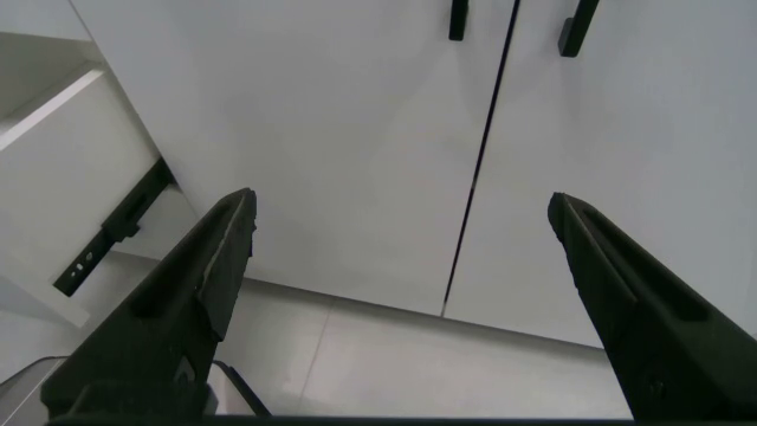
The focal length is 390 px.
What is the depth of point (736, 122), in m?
0.279
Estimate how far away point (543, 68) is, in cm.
28.2
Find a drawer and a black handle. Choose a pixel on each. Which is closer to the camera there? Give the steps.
Drawer: at (79, 155), depth ~ 37.5 cm
Black handle: at (576, 24), depth ~ 23.6 cm
Depths: 23.6 < 37.5
Closer to the camera: black handle
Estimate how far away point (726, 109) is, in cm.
27.4
